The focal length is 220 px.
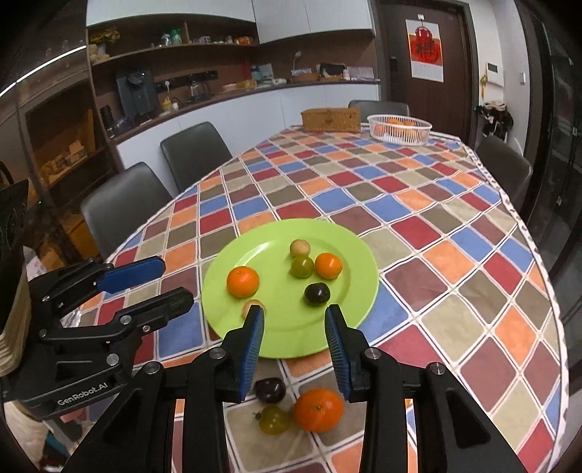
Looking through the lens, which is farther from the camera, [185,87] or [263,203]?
[185,87]

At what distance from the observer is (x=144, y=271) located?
0.146m

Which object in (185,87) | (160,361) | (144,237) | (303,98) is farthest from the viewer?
(303,98)

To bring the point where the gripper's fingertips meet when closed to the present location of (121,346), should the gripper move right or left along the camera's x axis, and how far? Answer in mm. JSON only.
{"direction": "left", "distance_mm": 89}

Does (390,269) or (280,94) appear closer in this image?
(390,269)

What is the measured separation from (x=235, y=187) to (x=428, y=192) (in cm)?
46.0

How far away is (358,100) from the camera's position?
106.3 cm

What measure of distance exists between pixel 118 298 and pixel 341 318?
39.5 cm

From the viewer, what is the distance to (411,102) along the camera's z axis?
1649 millimetres

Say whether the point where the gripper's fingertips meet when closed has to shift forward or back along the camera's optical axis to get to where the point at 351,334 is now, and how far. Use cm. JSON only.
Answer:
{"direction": "back", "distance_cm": 4.0}

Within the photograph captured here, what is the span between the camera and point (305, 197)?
449 millimetres

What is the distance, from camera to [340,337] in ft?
0.288

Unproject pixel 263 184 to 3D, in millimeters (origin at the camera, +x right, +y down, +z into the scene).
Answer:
(-74, -160, 524)

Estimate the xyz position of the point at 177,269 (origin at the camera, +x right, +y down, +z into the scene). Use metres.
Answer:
(-0.196, 0.032, 0.338)

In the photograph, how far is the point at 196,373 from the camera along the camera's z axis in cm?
6.4

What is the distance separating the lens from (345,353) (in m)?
0.077

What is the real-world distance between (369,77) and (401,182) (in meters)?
1.797

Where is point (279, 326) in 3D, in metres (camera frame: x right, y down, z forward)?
(-0.016, 0.082, 0.234)

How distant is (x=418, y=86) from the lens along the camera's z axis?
1.501m

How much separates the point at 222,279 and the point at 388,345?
8.62 inches

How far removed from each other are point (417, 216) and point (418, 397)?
14.28 inches

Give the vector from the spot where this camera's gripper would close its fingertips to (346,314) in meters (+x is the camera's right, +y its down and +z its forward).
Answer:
(0.053, 0.030, 0.095)

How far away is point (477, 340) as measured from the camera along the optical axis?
177 mm

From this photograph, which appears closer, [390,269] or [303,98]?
[390,269]

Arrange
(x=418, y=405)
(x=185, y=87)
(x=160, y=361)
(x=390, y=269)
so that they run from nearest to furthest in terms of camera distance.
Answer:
(x=418, y=405) → (x=160, y=361) → (x=390, y=269) → (x=185, y=87)

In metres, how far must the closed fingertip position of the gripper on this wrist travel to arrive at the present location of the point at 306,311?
0.121

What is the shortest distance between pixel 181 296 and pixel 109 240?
2.773ft
